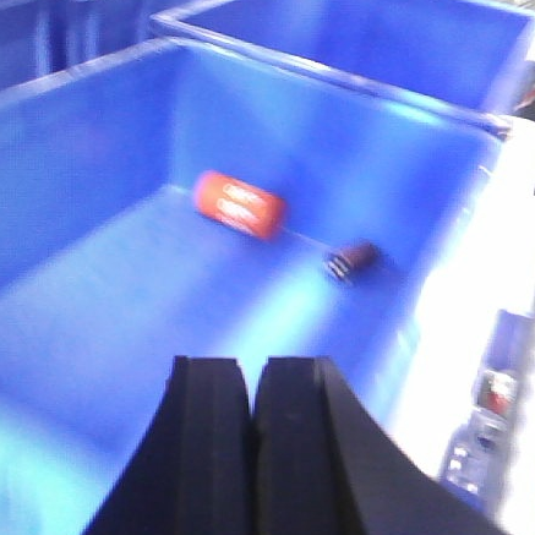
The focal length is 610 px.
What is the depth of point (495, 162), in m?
0.470
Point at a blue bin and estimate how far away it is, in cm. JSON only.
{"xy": [351, 29], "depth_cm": 91.3}
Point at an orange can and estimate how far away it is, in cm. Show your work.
Location: (225, 198)
Edge pixels: (196, 187), (281, 222)
Apparent size = √((281 - 196)² + (222 - 187)²) = 92 px
Actual size ≈ 9.4 cm
Distance from the camera = focal length × actual size / apparent size = 610 × 9.4 / 92 = 62.3 cm
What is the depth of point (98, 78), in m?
0.482
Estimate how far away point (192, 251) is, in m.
0.578
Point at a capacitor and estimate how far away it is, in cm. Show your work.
Location: (354, 257)
Edge pixels: (329, 272), (373, 244)
Apparent size = √((373 - 329)² + (272 - 244)²) = 52 px
Actual size ≈ 5.2 cm
Distance from the camera = focal length × actual size / apparent size = 610 × 5.2 / 52 = 61.0 cm
